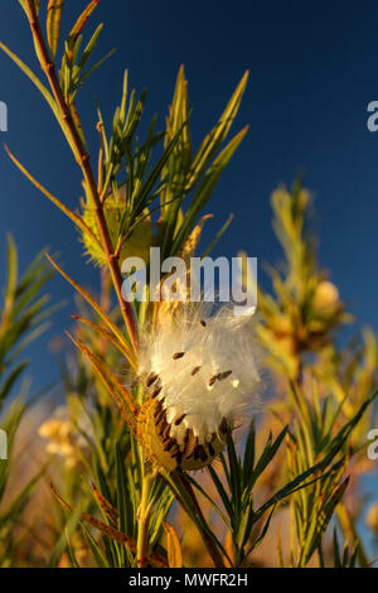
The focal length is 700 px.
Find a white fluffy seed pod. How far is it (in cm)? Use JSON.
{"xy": [203, 369], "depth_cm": 31.0}
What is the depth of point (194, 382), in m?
0.305
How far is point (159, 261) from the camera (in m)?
0.344
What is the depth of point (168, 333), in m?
0.319
